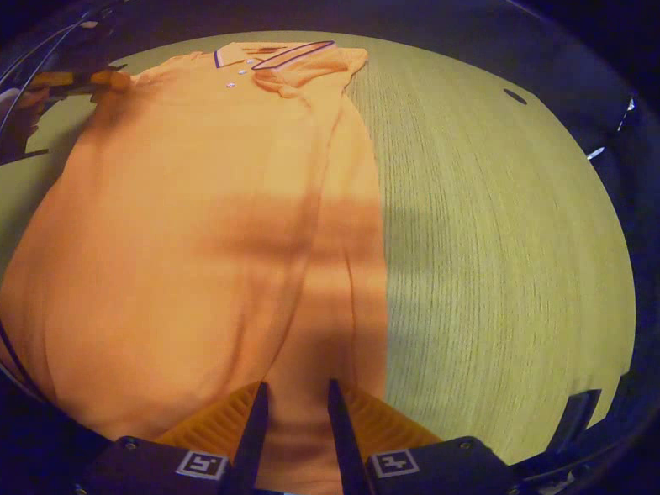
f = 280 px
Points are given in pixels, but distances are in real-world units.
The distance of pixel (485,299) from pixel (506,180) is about 14.5 cm.
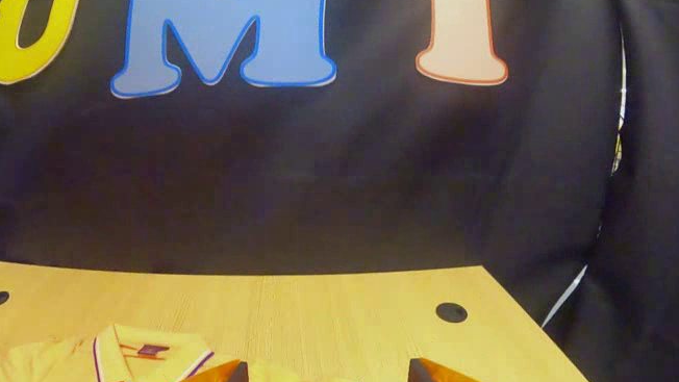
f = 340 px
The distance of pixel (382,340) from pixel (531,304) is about 48.5 cm.
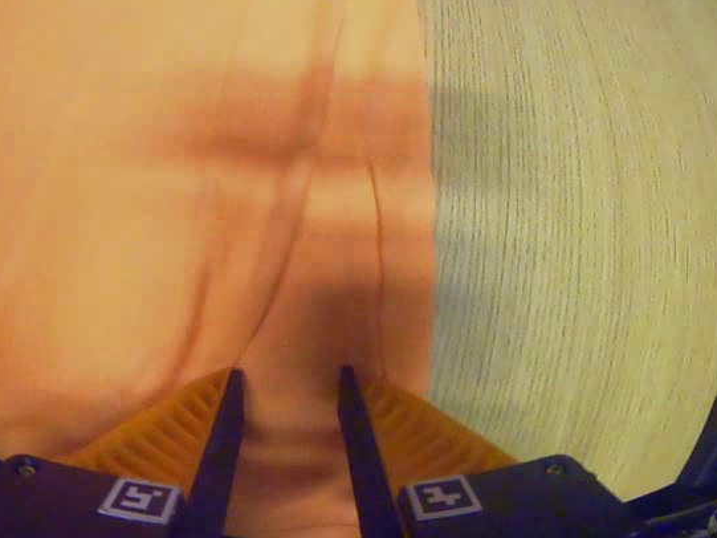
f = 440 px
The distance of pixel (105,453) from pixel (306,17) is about 20.2 cm.
